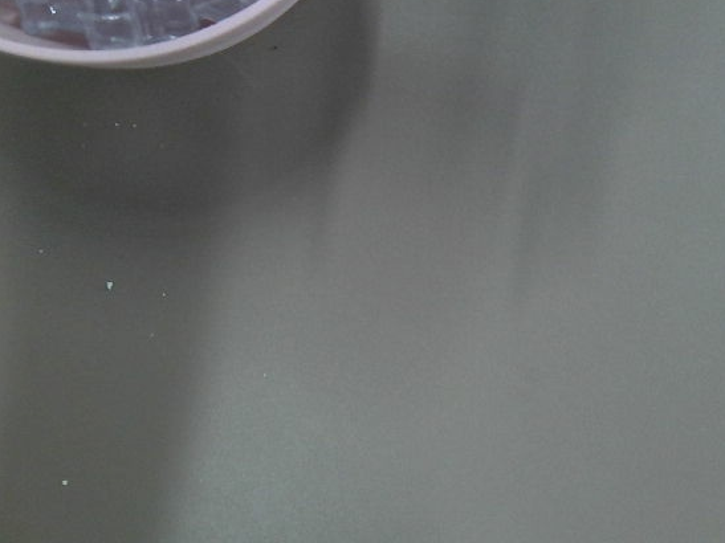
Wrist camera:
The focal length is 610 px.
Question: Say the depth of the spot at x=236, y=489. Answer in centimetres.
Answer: Approximately 30 cm

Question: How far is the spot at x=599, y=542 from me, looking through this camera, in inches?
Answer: Approximately 12 in

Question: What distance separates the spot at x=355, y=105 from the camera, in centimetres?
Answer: Approximately 29 cm

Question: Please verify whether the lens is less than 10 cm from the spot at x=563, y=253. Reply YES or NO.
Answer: NO

